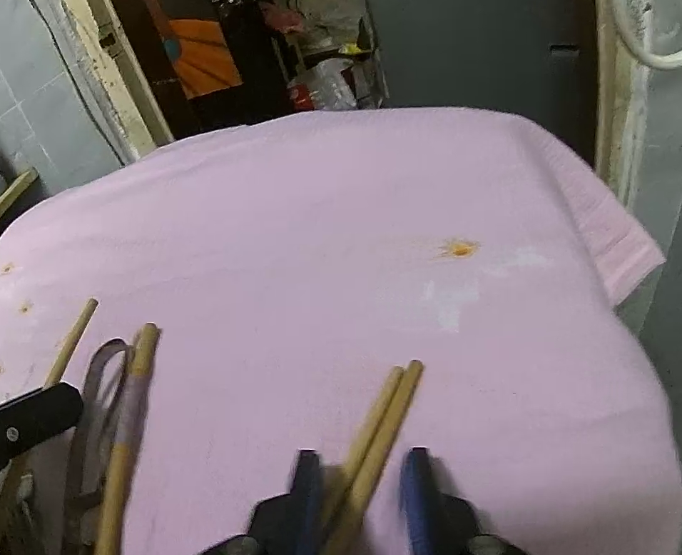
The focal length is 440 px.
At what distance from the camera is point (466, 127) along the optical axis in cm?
23.8

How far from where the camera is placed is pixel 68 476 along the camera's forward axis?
0.133 metres

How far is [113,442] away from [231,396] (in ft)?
0.168

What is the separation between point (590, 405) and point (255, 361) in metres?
0.111

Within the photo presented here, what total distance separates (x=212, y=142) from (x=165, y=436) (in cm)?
21.5

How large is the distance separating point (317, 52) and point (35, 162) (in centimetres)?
130.7

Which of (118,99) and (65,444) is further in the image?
(118,99)

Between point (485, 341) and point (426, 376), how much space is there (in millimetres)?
23

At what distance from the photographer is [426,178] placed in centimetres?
20.9

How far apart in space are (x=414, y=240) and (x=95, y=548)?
0.166 metres

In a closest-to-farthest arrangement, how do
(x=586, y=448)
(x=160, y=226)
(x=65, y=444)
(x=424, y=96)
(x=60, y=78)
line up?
1. (x=586, y=448)
2. (x=65, y=444)
3. (x=160, y=226)
4. (x=60, y=78)
5. (x=424, y=96)

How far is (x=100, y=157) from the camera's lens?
62.8 centimetres

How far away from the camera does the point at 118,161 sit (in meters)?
0.636

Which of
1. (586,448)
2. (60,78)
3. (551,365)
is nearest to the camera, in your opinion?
(586,448)

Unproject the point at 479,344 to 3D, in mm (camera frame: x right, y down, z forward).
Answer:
(44, 20, 133)

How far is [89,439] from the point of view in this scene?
14.4cm

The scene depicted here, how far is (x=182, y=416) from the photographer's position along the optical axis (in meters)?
0.142

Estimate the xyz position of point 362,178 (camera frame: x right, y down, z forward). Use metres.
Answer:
(0.010, -0.050, 0.219)

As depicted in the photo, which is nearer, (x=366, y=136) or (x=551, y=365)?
(x=551, y=365)

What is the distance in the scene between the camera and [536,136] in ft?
0.739

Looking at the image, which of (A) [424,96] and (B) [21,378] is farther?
(A) [424,96]

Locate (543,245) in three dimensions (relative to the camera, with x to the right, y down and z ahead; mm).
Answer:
(78, -15, 159)

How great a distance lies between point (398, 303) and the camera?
154 mm
